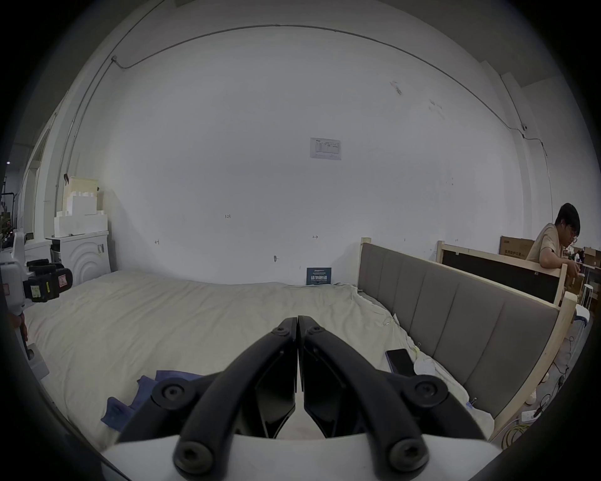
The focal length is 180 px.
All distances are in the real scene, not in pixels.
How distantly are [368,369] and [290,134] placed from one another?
53.65 inches

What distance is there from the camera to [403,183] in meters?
1.24

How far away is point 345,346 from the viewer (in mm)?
70

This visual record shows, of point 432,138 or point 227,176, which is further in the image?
point 432,138

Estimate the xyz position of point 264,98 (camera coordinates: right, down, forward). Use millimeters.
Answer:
(-286, -1109, 1078)

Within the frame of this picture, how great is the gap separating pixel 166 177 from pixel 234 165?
0.59 metres

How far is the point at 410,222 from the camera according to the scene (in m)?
1.28

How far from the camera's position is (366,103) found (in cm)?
114.1

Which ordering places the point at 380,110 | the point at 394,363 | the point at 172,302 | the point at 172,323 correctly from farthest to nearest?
the point at 380,110 > the point at 172,302 > the point at 172,323 > the point at 394,363

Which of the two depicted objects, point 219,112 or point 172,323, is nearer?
point 172,323

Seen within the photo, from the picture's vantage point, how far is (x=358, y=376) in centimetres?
5.0

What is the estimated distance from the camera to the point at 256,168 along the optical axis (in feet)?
3.77

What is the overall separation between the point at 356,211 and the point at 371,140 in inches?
23.41

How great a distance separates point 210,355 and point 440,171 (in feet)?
6.79

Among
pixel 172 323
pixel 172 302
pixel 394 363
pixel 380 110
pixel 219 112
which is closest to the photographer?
pixel 394 363

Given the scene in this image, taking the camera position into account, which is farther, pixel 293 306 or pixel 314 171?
pixel 314 171

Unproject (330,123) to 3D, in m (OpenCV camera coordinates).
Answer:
(0.224, -0.887, 1.149)

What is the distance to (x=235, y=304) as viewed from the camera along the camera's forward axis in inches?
33.24

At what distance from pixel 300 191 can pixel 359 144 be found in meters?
0.60

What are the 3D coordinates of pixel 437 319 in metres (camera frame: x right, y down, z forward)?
(0.435, 0.251, 0.421)

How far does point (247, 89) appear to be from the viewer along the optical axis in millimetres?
1051

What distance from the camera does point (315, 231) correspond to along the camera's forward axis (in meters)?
1.23

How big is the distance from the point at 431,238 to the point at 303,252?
115.4 centimetres
